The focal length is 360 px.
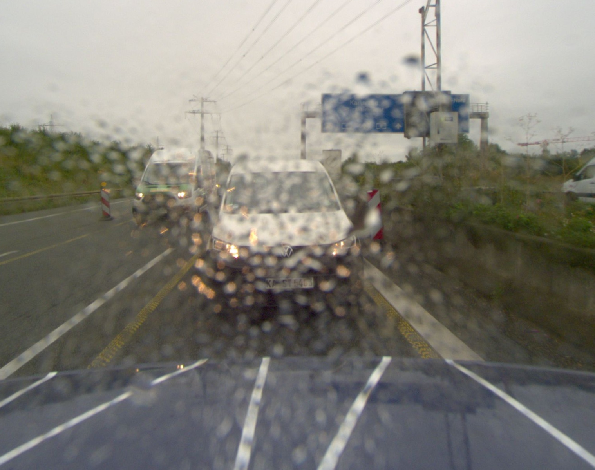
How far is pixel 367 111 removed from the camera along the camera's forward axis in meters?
37.8

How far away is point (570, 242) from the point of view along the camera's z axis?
12.1 feet

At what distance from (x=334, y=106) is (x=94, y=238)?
107ft

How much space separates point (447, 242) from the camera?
567cm

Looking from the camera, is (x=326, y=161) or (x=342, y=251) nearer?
(x=342, y=251)

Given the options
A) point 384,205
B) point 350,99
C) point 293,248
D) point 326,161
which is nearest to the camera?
point 293,248

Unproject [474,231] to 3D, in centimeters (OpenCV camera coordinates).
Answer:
(242, -8, 520)

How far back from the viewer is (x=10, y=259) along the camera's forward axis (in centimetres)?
736

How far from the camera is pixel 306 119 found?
3788 centimetres

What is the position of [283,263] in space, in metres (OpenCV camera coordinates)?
(-0.16, 0.27, 3.74)

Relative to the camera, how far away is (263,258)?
12.0 ft

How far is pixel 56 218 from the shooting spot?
1496 cm

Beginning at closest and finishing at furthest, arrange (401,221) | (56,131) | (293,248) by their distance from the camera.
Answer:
(293,248)
(401,221)
(56,131)

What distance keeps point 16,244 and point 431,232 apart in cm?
1038

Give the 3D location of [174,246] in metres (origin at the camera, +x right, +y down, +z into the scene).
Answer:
(-3.04, 0.26, 8.69)

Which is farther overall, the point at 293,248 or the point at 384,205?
the point at 384,205

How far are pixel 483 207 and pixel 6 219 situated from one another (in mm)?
18200

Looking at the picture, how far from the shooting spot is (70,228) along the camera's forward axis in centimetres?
1226

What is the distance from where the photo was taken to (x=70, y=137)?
39.6 metres

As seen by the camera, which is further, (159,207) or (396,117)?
(396,117)

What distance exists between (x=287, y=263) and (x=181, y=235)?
7312mm

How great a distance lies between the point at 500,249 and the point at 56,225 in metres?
14.2

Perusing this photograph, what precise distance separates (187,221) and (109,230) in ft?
8.74
